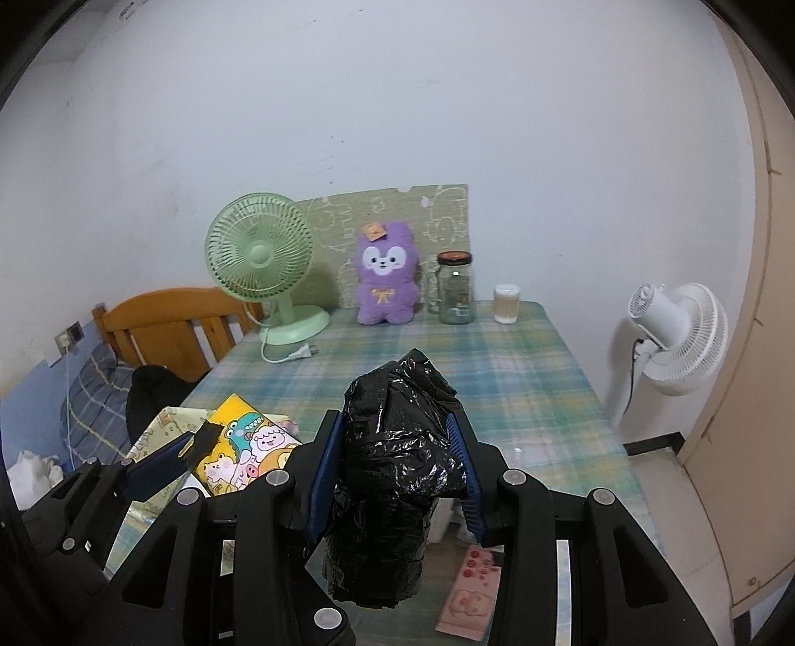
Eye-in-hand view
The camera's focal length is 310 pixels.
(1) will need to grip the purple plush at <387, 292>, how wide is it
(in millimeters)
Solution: 119mm
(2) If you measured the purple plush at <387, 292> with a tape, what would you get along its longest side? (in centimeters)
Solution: 21.5cm
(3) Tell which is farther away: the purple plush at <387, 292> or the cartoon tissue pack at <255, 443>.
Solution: the purple plush
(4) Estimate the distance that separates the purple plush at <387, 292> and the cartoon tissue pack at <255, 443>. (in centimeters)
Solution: 52.2cm
